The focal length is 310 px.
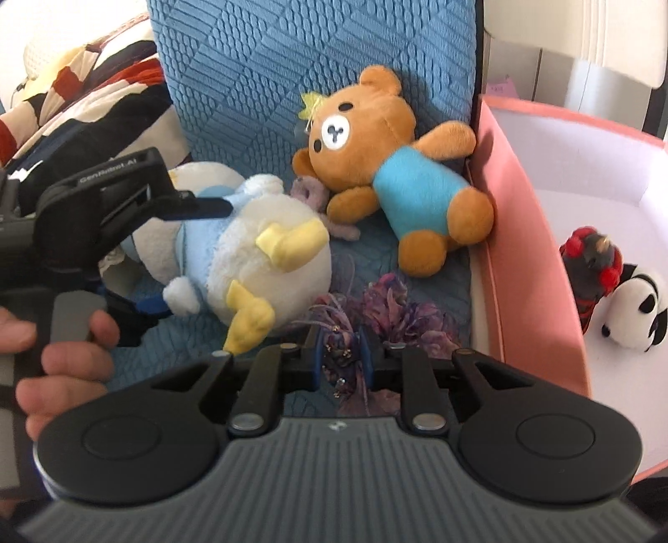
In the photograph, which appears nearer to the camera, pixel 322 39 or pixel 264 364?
pixel 264 364

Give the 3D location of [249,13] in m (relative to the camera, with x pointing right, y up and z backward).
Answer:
(-0.089, 0.252, -0.217)

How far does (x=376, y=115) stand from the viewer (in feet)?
0.788

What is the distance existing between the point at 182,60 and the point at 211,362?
0.355 metres

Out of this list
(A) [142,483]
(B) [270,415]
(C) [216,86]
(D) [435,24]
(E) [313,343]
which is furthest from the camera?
(C) [216,86]

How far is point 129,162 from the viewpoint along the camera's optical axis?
0.433 ft

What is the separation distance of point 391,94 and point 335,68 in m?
0.065

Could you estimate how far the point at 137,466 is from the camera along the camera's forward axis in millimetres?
40

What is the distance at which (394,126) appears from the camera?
24.2 cm

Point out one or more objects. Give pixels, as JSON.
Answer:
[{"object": "pink box", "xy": [526, 234]}, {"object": "purple frilly hair ornament", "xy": [401, 318]}, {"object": "striped blanket", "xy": [92, 100]}, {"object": "black-and-red plush", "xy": [593, 267]}, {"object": "small panda plush", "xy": [635, 309]}]

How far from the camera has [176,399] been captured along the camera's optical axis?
0.061m

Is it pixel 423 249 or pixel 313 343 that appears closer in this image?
pixel 313 343

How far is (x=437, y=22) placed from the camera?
195mm

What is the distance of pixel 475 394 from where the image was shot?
0.217 feet

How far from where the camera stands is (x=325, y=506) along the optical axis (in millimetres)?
39

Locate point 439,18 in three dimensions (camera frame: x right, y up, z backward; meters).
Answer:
(0.086, 0.219, -0.192)

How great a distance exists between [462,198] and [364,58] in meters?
0.165

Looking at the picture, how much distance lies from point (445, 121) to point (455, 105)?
2.2 centimetres
